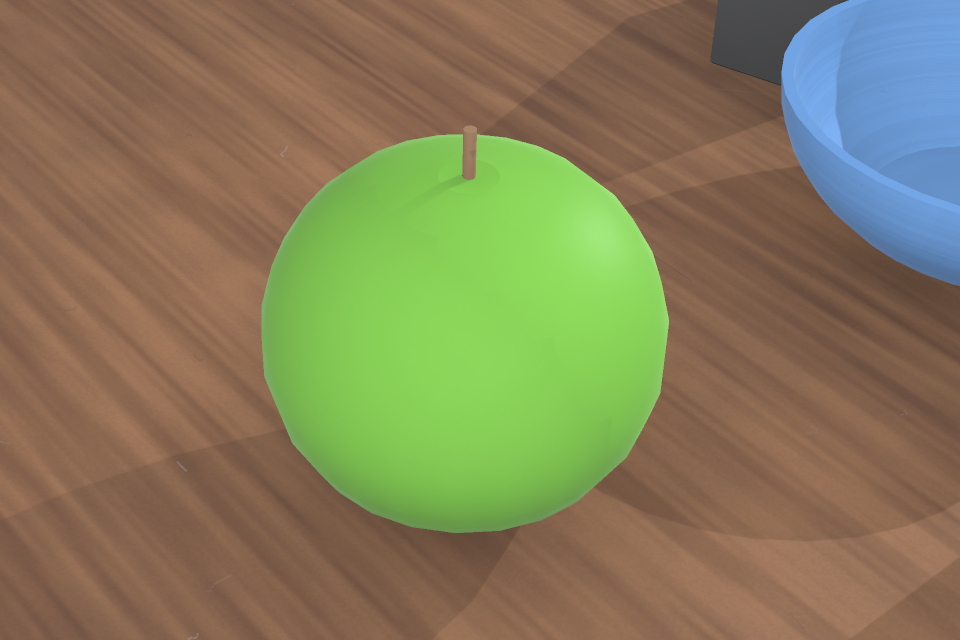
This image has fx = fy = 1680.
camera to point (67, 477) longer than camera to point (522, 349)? Yes.
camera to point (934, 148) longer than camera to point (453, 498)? Yes.
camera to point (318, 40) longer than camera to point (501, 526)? Yes.
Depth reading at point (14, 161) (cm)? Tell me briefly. In camera coordinates, point (14, 161) has a depth of 44.5 cm.
